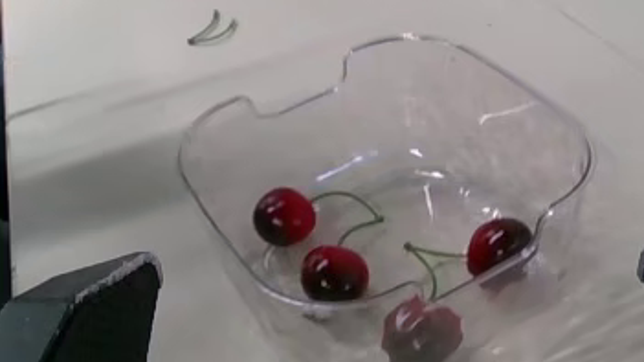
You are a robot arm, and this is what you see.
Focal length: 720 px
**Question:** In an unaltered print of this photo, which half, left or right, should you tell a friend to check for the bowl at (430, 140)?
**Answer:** right

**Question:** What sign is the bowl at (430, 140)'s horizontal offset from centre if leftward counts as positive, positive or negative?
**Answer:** negative

